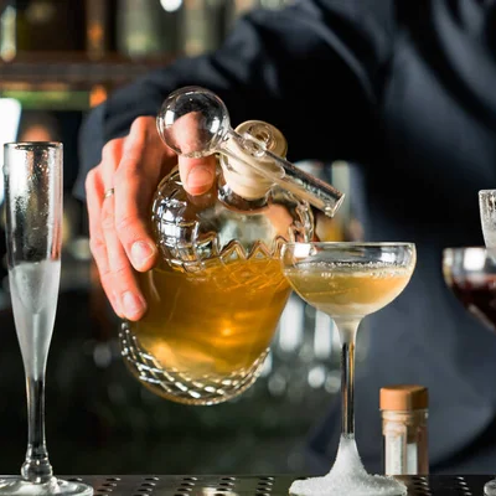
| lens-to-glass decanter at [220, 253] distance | 123 cm |
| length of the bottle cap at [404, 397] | 3 cm |
